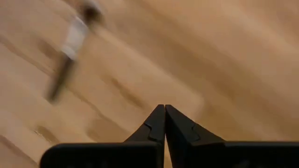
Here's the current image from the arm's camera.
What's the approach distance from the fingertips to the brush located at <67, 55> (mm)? 100 mm
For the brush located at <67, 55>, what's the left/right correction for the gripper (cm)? left: 12.2 cm
